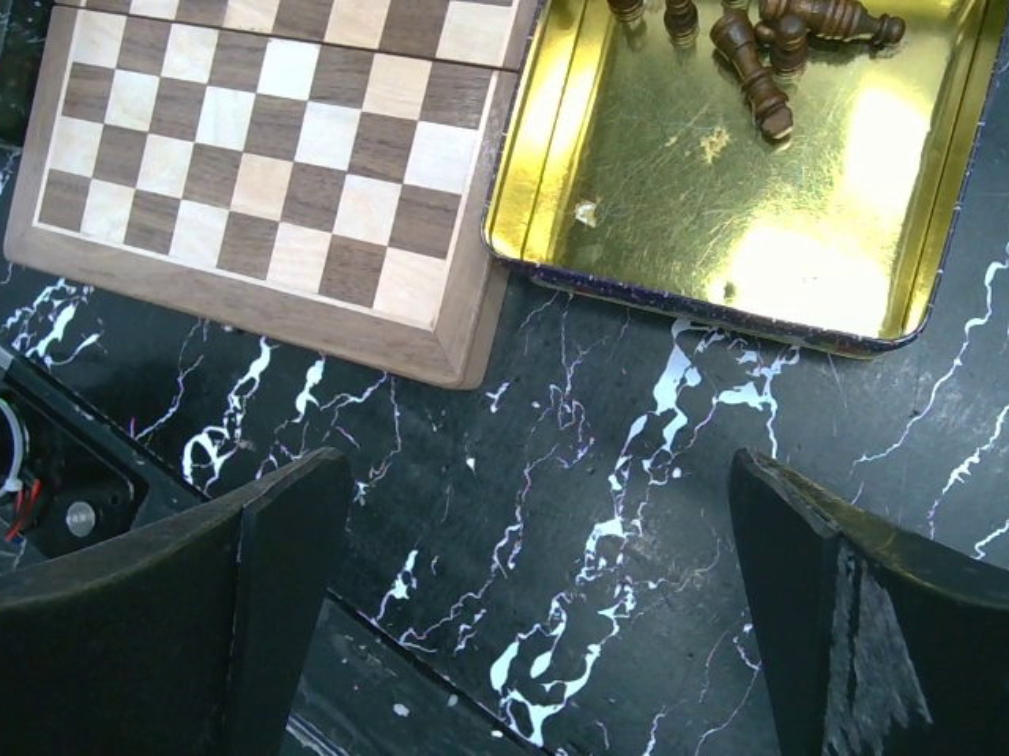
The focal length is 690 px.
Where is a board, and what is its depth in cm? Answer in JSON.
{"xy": [260, 169], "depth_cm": 33.5}
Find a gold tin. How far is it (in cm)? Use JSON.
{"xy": [673, 216], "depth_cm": 30.4}
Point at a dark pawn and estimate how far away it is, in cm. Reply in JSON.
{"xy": [733, 51], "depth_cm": 28.7}
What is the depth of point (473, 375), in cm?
31.9
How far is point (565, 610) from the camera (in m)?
0.32
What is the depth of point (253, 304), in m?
0.34
